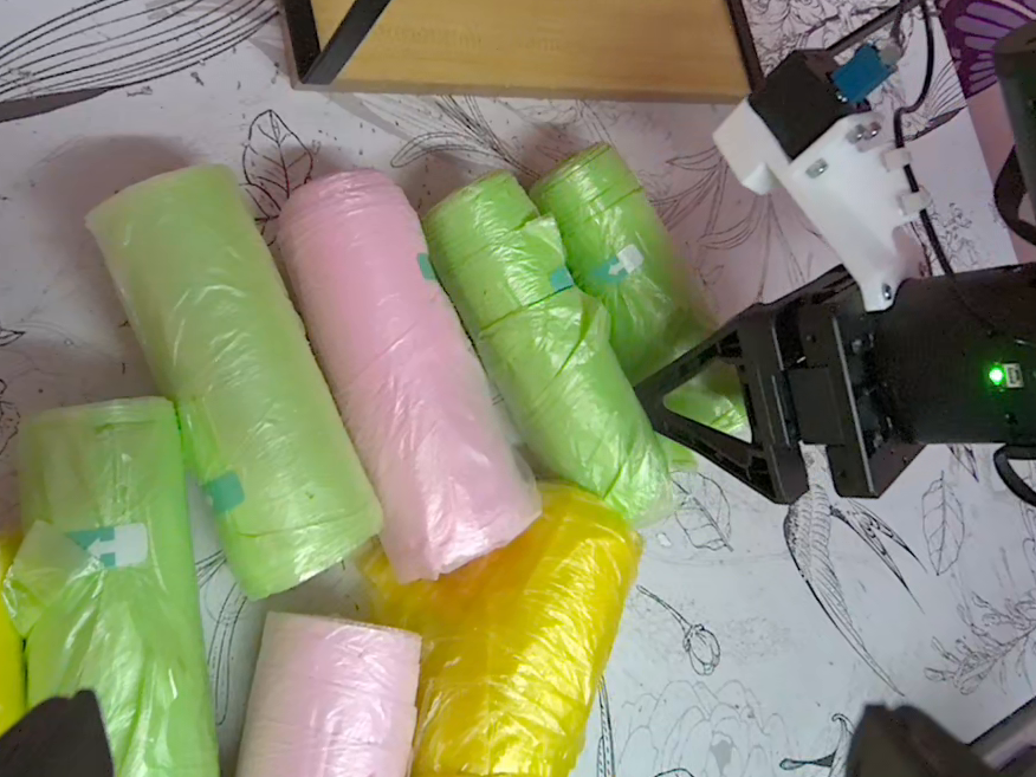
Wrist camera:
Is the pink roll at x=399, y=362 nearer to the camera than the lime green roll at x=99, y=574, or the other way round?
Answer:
the lime green roll
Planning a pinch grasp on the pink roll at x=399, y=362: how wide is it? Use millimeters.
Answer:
roughly 53mm
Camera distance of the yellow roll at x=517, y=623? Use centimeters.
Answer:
roughly 28.2cm
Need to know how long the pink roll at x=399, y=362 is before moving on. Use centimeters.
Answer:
roughly 14.0cm
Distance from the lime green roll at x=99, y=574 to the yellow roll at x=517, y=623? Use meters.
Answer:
roughly 0.138m
